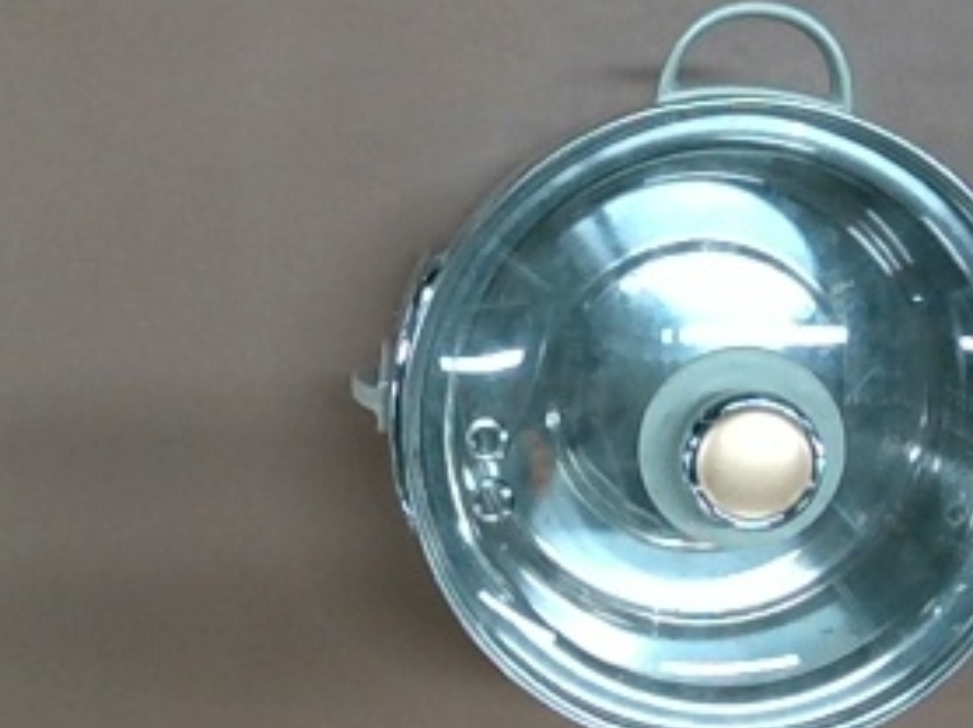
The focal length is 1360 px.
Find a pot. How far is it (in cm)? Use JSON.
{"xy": [736, 442], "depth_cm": 47.3}
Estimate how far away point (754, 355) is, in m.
0.492
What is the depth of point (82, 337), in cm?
61.3
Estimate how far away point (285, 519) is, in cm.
62.0
